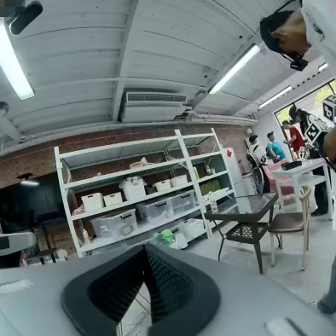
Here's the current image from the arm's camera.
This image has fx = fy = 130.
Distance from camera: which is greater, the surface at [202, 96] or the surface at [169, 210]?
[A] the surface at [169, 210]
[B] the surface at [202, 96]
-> B
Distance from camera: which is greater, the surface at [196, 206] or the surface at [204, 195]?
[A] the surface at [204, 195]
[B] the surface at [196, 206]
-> A
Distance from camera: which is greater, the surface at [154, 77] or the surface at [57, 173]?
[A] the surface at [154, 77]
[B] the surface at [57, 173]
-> A
